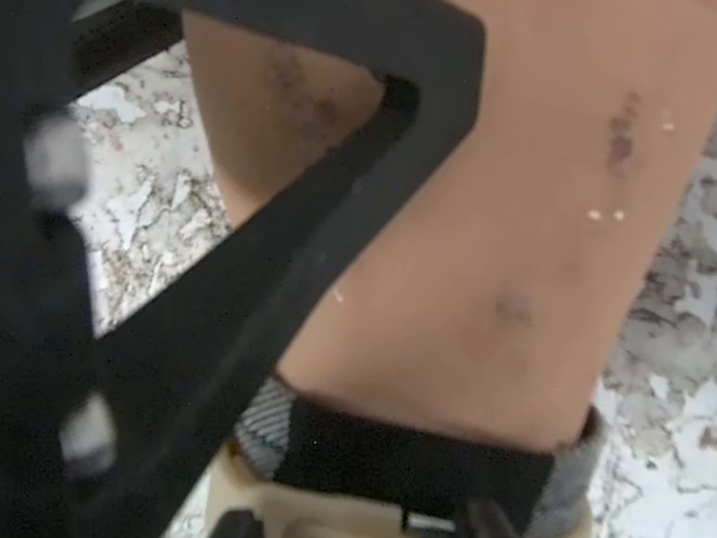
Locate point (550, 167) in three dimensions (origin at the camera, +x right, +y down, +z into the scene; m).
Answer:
(0.026, -0.013, 0.098)

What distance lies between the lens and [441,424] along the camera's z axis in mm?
103

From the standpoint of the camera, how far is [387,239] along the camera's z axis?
100 mm

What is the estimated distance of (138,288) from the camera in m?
0.159

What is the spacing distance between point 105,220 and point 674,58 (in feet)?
0.381

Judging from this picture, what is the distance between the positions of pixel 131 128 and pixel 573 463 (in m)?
0.103

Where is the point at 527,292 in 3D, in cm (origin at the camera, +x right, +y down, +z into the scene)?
(2.3, 0.2, 10.0)

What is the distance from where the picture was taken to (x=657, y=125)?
3.87 inches

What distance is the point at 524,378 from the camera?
0.102m

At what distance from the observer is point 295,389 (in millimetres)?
106

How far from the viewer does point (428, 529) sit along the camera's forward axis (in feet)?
0.340

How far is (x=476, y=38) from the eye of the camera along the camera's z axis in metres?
0.092

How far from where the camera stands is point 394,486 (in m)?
0.104

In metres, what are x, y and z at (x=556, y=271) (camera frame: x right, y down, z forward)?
(0.027, 0.000, 0.100)
